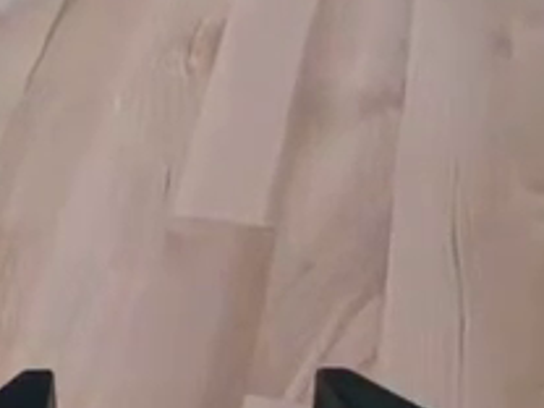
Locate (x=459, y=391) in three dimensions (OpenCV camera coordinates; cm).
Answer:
(6.6, 6.9, 32.1)

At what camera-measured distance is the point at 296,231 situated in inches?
14.41

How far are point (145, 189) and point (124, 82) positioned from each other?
7.2 cm

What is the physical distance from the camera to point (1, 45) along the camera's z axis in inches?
17.43

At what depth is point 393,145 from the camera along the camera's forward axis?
0.399m

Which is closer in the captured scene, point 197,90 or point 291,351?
point 291,351

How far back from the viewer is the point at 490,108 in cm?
41.3

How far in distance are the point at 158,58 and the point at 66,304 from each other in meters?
0.152

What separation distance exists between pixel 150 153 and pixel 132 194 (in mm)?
26

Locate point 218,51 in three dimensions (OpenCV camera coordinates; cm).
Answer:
(-2.9, -7.7, 43.9)

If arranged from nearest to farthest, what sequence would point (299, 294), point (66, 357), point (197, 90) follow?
point (66, 357), point (299, 294), point (197, 90)

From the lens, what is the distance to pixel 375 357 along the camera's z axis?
329 millimetres

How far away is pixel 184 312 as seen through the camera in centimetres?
33.9

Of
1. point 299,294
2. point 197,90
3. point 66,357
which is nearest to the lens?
point 66,357

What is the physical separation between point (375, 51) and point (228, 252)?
14.1 cm

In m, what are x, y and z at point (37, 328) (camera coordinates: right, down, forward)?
(-0.095, 0.050, 0.332)

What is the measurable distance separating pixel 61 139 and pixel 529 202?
20.9 centimetres

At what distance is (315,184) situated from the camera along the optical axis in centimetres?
38.3

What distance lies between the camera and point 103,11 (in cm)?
46.1

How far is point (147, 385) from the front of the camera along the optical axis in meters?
0.318

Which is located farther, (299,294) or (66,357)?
(299,294)
